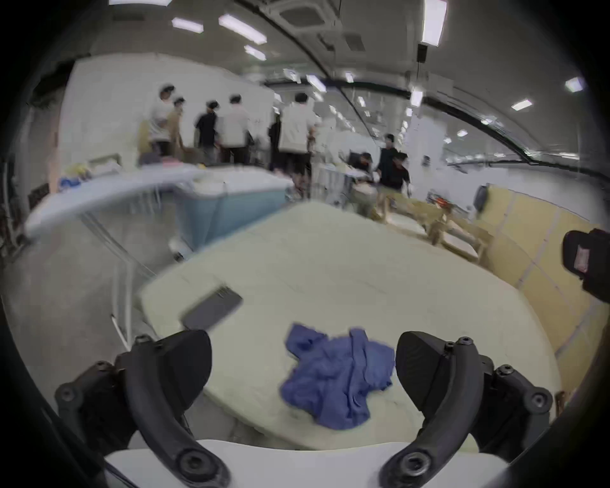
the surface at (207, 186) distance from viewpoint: 56 cm.
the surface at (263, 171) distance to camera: 91 cm.
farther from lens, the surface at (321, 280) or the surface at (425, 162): The surface at (425, 162).
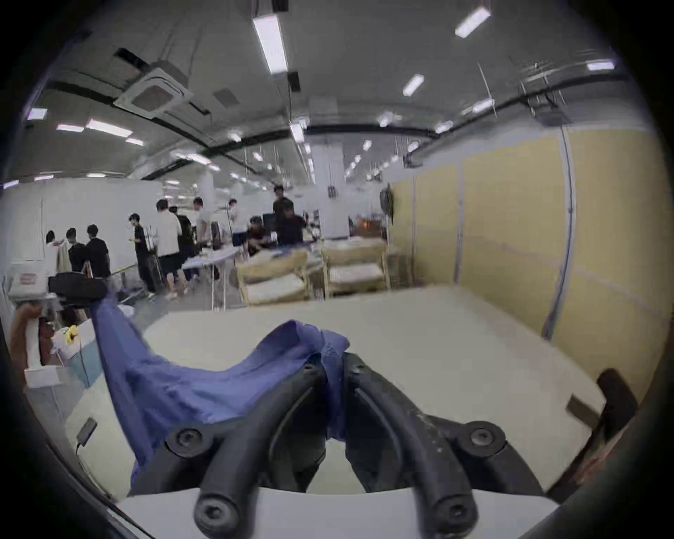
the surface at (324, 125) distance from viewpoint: 515 cm.
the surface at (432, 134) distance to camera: 546 cm.
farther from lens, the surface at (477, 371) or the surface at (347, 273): The surface at (347, 273).
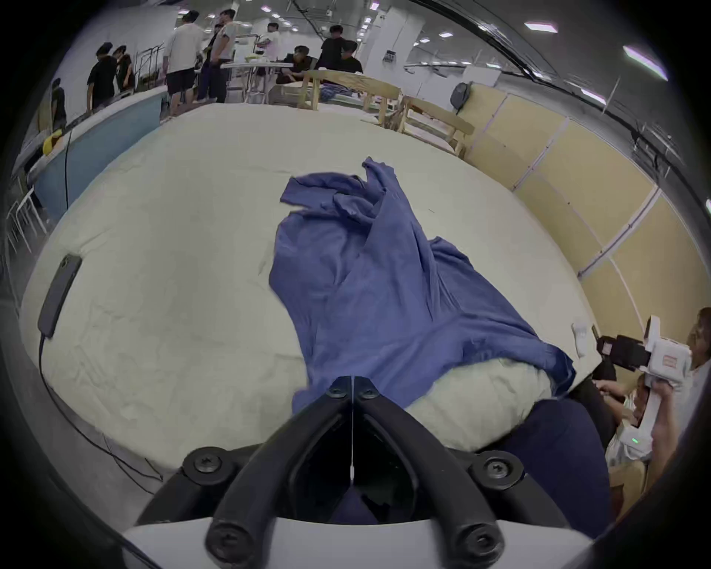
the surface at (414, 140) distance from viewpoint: 87 cm.
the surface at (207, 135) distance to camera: 39 cm.
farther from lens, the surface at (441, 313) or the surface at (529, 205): The surface at (529, 205).
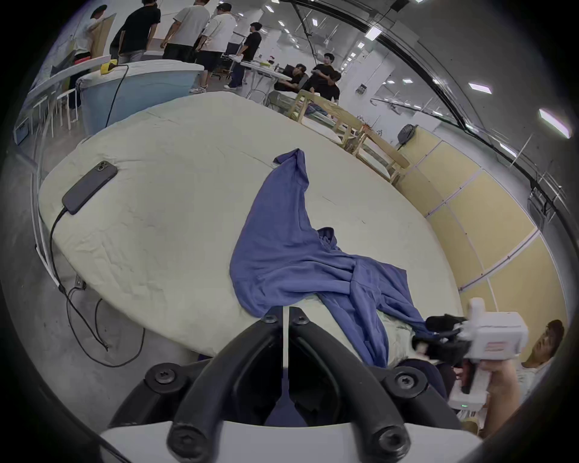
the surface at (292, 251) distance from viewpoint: 33 cm.
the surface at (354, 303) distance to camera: 31 cm.
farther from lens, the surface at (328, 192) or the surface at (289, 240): The surface at (328, 192).
